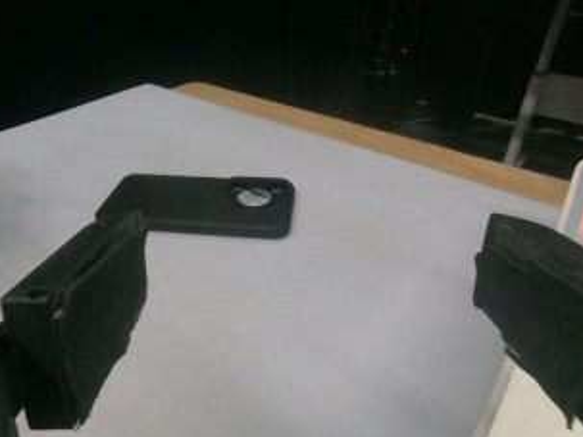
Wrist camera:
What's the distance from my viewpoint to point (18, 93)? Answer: 1.063 m
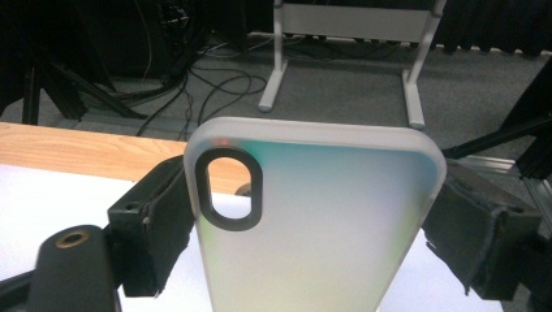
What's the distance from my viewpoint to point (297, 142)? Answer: 0.070 m
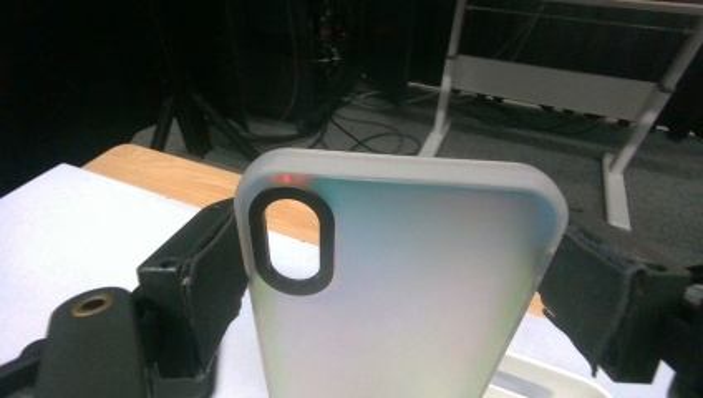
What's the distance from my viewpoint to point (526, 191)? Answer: 0.068 m
